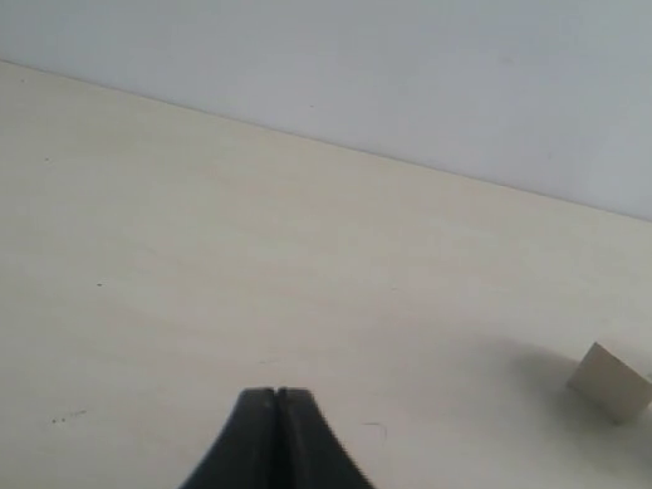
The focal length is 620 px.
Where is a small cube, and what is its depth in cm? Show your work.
Location: (623, 379)
Opposite edges: (598, 404), (641, 350)
Span in the image = sqrt((641 - 598)^2 + (404 - 350)^2) = 69 px
Real span ≈ 4.4 cm
Depth = focal length * real span / span in the image = 620 * 4.4 / 69 = 39.5 cm
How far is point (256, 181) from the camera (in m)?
0.575
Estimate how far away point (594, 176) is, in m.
0.647
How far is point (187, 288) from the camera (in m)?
0.430
